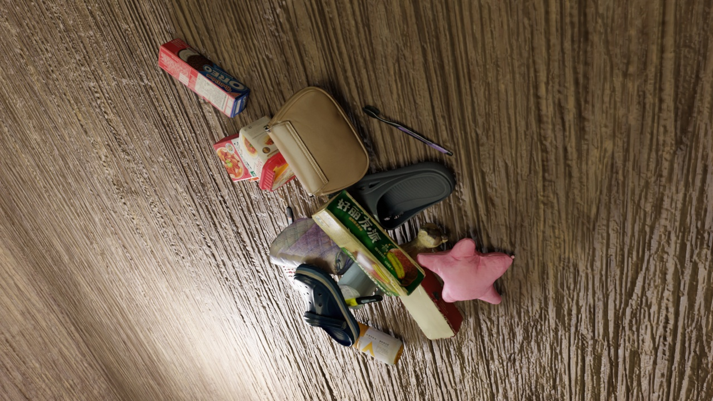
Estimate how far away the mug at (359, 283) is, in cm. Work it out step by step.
Edge pixels: (353, 263), (369, 300)
Physical span parallel to the image plane ≈ 9.4 cm
Span in the image = sqrt((369 - 353)^2 + (300 - 263)^2) = 40 px
Focal length ≈ 510 px
Distance = focal length * physical span / span in the image = 510 * 9.4 / 40 = 119.8 cm
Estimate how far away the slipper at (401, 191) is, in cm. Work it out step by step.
Edge pixels: (366, 210), (443, 164)
Physical span parallel to the image plane ≈ 17.6 cm
Span in the image = sqrt((443 - 366)^2 + (210 - 164)^2) = 90 px
Distance = focal length * physical span / span in the image = 510 * 17.6 / 90 = 99.7 cm
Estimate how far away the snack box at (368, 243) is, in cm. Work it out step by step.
Edge pixels: (327, 202), (413, 290)
Physical span parallel to the image plane ≈ 24.9 cm
Span in the image = sqrt((413 - 327)^2 + (290 - 202)^2) = 123 px
Distance = focal length * physical span / span in the image = 510 * 24.9 / 123 = 103.2 cm
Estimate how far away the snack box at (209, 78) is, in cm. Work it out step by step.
Edge pixels: (160, 46), (244, 108)
Physical span parallel to the image plane ≈ 22.5 cm
Span in the image = sqrt((244 - 160)^2 + (108 - 46)^2) = 104 px
Distance = focal length * physical span / span in the image = 510 * 22.5 / 104 = 110.3 cm
